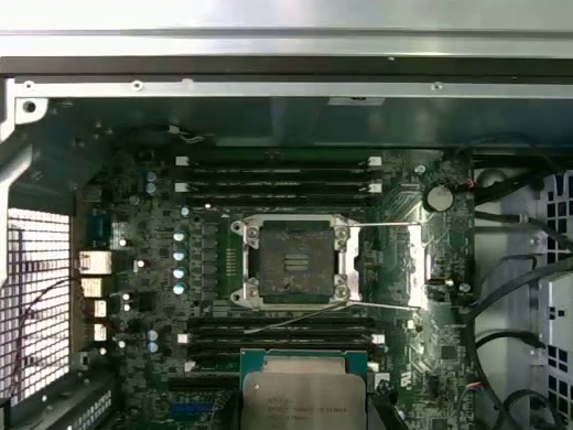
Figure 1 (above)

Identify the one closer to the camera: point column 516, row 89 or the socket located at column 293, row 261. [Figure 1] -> Point column 516, row 89, it seems.
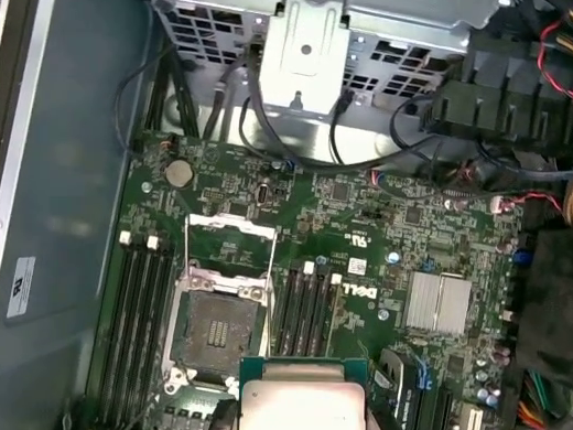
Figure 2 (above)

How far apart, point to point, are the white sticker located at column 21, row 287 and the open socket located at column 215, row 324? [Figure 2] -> About 14.2 centimetres, straight-line.
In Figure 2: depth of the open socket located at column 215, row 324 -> The depth is 32.4 centimetres.
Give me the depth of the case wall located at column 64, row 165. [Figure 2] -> Roughly 24.1 centimetres from the viewpoint.
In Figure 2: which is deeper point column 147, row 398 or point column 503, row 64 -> point column 147, row 398
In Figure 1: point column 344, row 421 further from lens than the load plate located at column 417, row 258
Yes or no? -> no
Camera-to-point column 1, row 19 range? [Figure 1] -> Depth: 20.2 centimetres.
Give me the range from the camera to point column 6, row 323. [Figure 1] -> I'd estimate 22.3 centimetres.
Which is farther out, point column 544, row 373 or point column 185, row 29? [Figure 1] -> Point column 544, row 373 is more distant.
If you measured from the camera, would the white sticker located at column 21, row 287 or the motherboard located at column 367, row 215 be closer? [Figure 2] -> Closer: the white sticker
